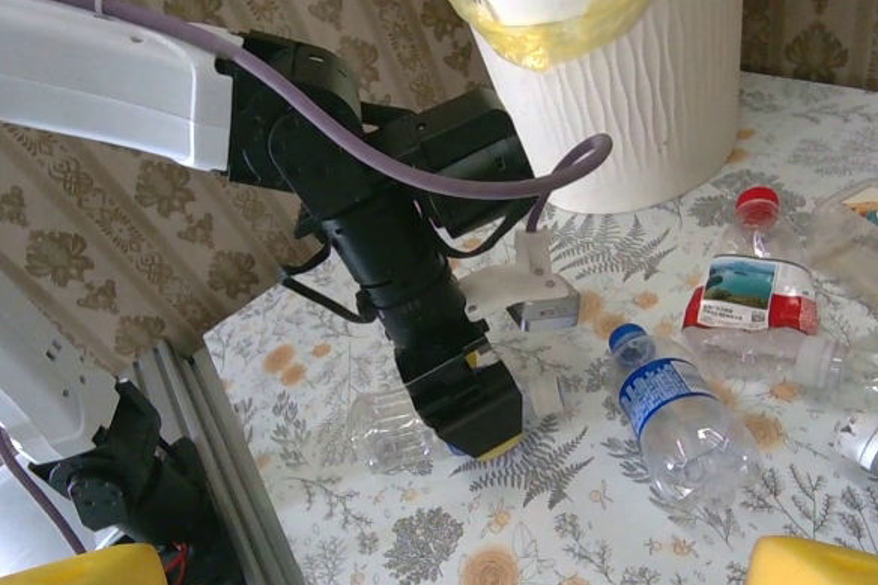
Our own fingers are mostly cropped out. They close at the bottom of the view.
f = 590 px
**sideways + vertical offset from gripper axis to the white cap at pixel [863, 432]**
right by 22.9 cm, down by 10.7 cm

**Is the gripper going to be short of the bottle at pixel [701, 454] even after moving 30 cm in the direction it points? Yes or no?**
no

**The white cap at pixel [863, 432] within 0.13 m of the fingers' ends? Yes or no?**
no

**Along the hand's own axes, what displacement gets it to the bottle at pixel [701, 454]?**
right by 14.2 cm, down by 12.3 cm, forward by 20.1 cm

